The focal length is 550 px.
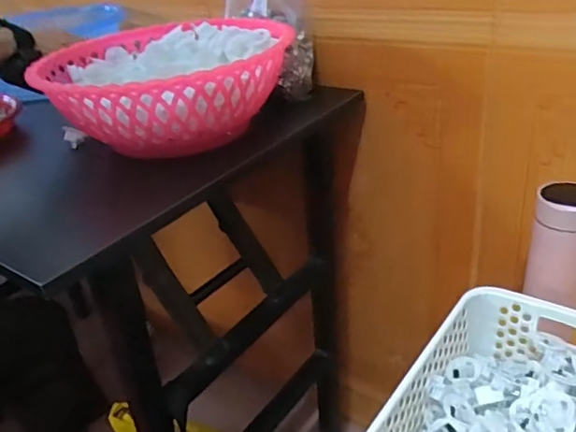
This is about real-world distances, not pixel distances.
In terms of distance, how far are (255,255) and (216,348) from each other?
0.141 m

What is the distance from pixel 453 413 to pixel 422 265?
1.332 feet

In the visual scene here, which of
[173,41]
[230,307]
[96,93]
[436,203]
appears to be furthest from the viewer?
[230,307]

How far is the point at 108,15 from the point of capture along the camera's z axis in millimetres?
1004

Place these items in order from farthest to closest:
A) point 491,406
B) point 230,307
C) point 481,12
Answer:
point 230,307, point 481,12, point 491,406

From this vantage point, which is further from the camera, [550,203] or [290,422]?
[290,422]

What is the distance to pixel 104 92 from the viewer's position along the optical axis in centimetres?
53.5

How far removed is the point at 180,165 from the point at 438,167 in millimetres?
362

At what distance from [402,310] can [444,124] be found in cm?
33.6

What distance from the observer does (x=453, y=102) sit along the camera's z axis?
704 millimetres

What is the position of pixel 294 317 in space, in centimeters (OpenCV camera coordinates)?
(1.2, 19.4, 104.8)

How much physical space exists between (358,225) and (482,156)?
24.7cm

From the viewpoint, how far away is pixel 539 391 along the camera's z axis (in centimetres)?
46.9

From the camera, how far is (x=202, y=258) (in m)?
1.307

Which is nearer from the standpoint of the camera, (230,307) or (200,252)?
(230,307)

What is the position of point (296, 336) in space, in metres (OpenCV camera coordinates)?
(0.017, 0.231, 1.054)

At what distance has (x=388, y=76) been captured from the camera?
74.1 centimetres

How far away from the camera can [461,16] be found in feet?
2.122

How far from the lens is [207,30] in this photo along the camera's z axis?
692 mm

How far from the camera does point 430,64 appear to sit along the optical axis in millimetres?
696

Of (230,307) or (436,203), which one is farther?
(230,307)

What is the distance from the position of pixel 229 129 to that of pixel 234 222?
14.8 cm

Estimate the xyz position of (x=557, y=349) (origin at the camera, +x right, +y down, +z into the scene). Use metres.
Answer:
(0.258, 0.128, 0.526)
